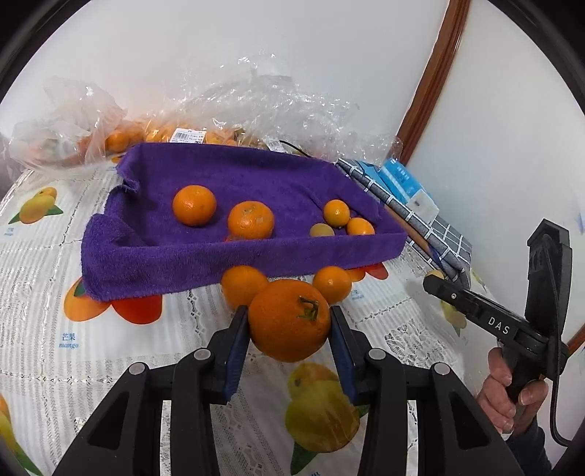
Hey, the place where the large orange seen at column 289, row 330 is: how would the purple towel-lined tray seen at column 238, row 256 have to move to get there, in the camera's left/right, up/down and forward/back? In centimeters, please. right: 3.5, down: 3.3 and back: 5.4
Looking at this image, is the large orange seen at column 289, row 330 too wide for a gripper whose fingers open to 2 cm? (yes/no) yes
